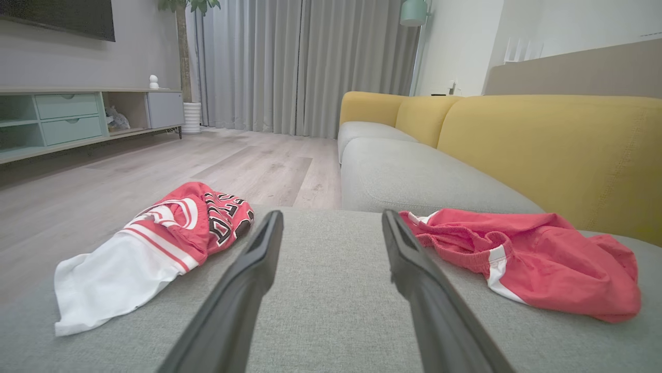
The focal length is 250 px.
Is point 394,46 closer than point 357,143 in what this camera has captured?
No

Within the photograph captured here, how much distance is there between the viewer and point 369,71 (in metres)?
3.42

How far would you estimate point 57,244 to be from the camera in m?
0.88

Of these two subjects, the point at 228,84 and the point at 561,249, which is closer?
the point at 561,249

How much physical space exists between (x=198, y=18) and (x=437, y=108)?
131.72 inches

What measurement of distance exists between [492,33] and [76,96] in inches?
107.95

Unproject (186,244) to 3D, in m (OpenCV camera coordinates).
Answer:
(-0.154, 0.049, 0.267)

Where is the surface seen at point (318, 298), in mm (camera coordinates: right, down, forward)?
(-13, 105, 262)

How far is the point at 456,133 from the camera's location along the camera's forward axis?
1421 millimetres

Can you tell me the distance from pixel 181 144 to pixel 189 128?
59.2 centimetres

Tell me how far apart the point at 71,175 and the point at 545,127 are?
7.893 ft

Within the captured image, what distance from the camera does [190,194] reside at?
14.45 inches

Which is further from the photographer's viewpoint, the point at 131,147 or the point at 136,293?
the point at 131,147

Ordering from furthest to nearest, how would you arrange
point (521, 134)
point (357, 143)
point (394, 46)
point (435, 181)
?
point (394, 46)
point (357, 143)
point (521, 134)
point (435, 181)

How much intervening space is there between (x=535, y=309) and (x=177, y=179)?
181.0 cm

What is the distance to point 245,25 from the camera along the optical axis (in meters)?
3.25

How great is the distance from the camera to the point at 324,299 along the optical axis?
0.26 m

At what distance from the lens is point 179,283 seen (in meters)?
0.27

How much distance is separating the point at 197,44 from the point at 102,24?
1.60m

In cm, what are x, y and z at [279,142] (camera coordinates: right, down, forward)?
(-62.3, -66.3, 303.0)

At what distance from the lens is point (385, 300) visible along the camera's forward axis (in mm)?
266

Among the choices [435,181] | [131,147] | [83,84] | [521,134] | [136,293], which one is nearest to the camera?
[136,293]

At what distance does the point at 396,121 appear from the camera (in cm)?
272.6
